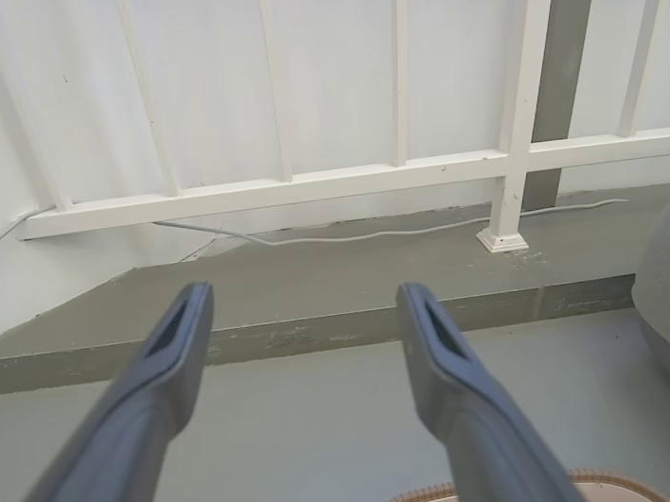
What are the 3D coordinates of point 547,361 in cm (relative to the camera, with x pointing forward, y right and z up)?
(74.0, 33.2, -17.4)

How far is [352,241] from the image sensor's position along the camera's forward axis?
964 mm

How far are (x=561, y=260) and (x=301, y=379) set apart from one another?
20.06 inches

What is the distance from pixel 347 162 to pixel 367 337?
0.415 meters

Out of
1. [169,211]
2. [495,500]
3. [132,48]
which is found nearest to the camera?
[495,500]

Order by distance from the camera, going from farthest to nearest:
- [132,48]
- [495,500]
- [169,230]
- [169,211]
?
[169,230], [169,211], [132,48], [495,500]

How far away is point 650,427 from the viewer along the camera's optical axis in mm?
629

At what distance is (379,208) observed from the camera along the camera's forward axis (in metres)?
1.061

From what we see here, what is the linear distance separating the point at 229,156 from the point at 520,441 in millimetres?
975

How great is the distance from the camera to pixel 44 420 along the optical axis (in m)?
0.690

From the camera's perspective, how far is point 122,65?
2.652 feet

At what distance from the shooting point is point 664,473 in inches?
22.54

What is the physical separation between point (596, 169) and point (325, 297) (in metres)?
0.697

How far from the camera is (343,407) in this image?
68.5 centimetres

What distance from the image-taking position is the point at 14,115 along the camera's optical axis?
26.13 inches

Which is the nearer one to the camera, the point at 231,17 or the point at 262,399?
the point at 262,399

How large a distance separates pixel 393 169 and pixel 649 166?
676mm

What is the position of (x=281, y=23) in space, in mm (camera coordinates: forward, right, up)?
(859, -100, 426)

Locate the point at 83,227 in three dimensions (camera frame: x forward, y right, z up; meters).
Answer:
(0.752, -0.433, 0.043)

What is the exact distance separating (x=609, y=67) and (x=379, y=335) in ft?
2.367

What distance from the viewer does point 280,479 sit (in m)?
0.591

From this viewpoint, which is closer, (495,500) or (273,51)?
(495,500)

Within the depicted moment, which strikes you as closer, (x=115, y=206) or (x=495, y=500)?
(x=495, y=500)
